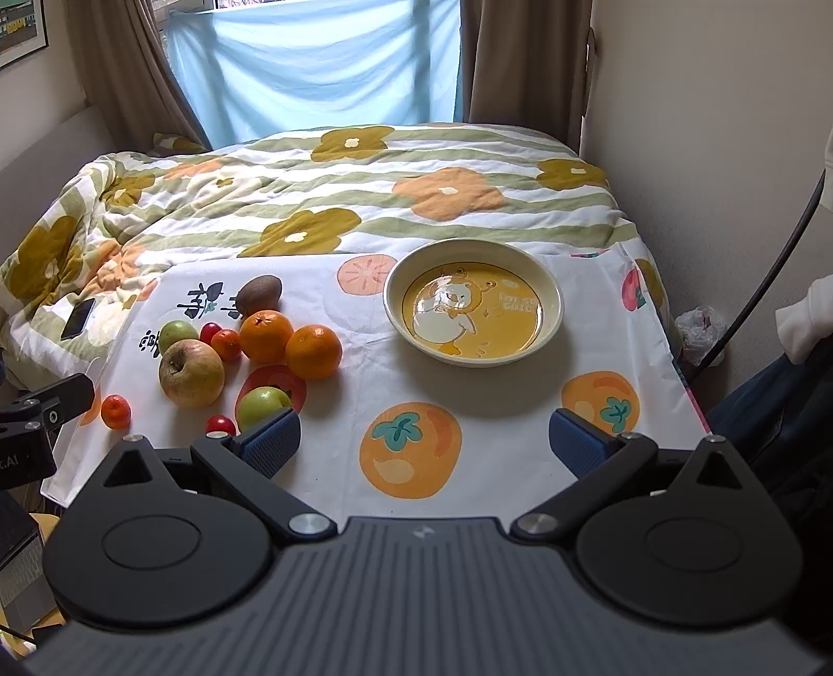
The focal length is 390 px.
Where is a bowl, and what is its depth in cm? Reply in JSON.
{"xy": [478, 303], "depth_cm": 44.6}
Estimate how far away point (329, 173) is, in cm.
108.2
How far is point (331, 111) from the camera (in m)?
1.500
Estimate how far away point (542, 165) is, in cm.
110.3
